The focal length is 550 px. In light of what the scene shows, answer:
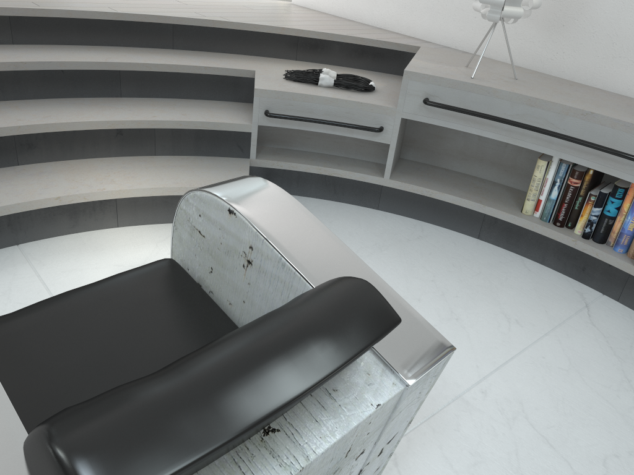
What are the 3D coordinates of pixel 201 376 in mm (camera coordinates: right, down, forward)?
(-136, 184, 646)

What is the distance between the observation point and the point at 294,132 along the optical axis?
2.81 meters

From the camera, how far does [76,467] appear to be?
0.54 m

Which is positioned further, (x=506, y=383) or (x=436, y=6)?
(x=436, y=6)

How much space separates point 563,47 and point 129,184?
2.10 metres

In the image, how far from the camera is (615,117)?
2091 mm

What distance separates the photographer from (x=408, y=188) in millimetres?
2633

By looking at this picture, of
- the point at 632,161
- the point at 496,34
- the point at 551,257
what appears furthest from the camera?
the point at 496,34

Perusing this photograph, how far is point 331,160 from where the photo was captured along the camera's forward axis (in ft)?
9.10

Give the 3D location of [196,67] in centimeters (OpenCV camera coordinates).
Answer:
(-61, -77, 276)

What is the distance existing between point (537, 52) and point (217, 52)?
169 centimetres

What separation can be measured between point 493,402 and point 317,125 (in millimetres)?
1468

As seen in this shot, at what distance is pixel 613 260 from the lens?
221 centimetres

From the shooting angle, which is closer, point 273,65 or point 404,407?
point 404,407

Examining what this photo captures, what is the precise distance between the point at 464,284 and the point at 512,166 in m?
0.81

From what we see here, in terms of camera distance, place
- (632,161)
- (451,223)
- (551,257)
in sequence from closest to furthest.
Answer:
(632,161), (551,257), (451,223)

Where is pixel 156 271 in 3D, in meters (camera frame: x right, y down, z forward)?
(-0.38, 0.12, 1.29)

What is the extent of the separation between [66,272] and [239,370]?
1.54 meters

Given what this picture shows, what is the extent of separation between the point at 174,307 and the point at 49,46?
7.02 ft

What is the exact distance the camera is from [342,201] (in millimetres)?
2751

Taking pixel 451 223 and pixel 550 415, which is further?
pixel 451 223

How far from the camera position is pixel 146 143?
252 cm

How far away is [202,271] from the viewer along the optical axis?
132 centimetres
